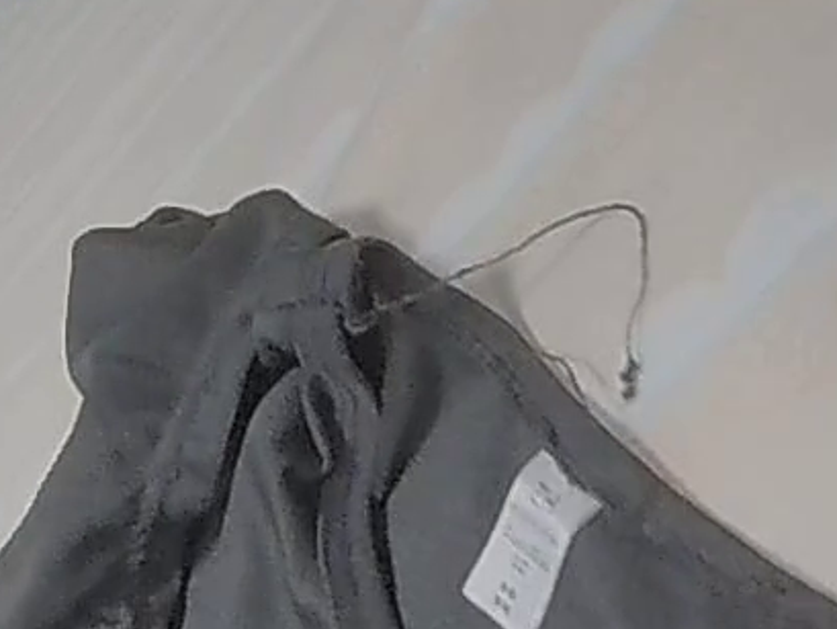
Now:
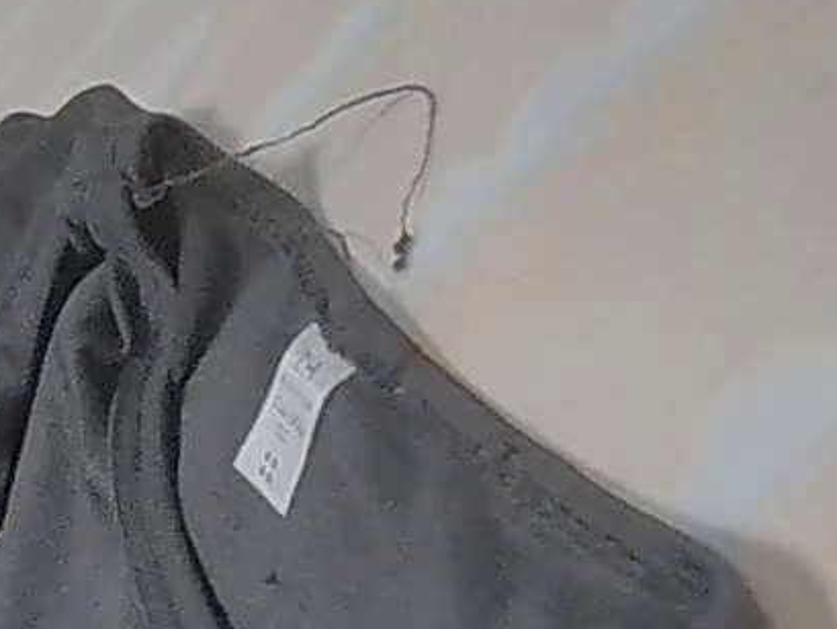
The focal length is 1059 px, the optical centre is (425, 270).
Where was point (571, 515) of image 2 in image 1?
out of view
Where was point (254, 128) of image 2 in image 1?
[435, 235]
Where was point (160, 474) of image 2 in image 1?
[378, 598]
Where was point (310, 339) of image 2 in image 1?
[543, 468]
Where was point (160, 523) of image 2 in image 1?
out of view
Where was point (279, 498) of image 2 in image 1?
out of view
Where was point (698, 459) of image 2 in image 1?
out of view
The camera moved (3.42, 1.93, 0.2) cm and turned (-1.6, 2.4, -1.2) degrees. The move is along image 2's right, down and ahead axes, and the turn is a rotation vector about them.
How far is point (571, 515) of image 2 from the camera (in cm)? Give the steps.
Same point in image 1: out of view, so can't triangulate
Estimated depth ≈ 14.3 cm
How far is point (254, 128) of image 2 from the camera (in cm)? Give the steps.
Same point in image 1: (435, 235)
Lens distortion: small
Corrected for the turn = (435, 235) rotated by (1.6, -2.4, 1.2) degrees = (392, 205)
Parallax in x = 392 − 254 = 138 px
Pixels from centre = 392 − 425 = -33 px
Depth = (focal length × move right − pixels from centre × move ahead) / parallax = (1059 × 3.42 − (-33) × 0.2) / 138 = (3621.78 − (-6.6)) / 138 = 3628.38 / 138 = 26.3 cm
